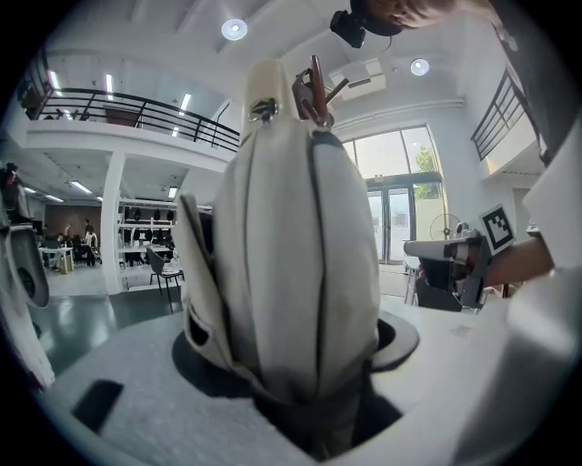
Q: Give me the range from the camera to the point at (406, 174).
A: Roughly 3281 millimetres.
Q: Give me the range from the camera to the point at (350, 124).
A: Roughly 3704 millimetres.
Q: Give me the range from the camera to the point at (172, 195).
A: Roughly 3408 millimetres.
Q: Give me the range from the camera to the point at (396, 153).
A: Roughly 3407 millimetres.
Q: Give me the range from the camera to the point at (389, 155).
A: Roughly 3529 millimetres.
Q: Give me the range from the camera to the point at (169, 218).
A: Roughly 2311 millimetres.
